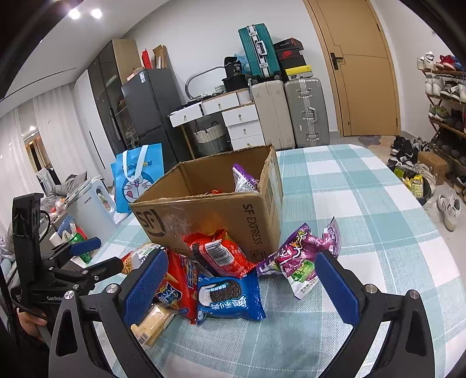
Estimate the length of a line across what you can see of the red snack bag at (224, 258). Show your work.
True size ≈ 6.4 cm
Endpoints: (202, 233), (241, 277)
Apparent size = √((241 − 202)² + (277 − 233)²) = 59 px
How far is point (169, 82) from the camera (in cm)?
181.6
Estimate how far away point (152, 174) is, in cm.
61.4
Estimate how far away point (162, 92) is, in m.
1.74
